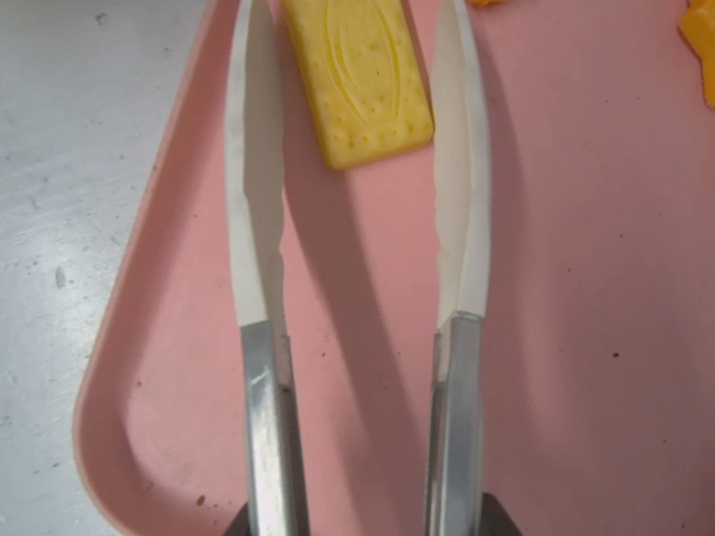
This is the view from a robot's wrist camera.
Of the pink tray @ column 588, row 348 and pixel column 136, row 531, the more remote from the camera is the pink tray @ column 588, row 348.
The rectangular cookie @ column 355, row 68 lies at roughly 5.2 inches from the camera.
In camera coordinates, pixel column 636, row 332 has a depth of 6.0 inches.
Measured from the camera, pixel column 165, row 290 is 5.1 inches away.
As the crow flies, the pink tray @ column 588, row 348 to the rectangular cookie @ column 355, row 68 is 4.6 inches.
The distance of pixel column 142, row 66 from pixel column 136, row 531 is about 5.3 inches.
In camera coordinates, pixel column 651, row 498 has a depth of 5.8 inches.
